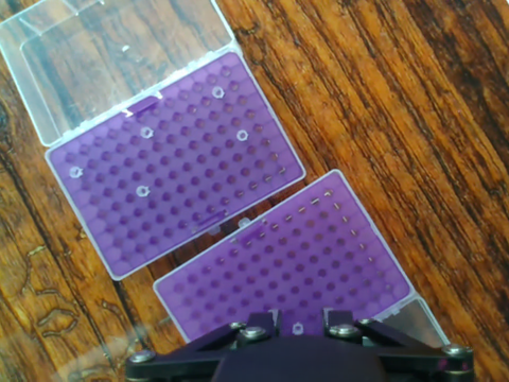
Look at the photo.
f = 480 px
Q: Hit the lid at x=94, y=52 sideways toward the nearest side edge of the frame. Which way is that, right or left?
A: left
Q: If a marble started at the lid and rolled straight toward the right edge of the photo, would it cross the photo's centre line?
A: yes
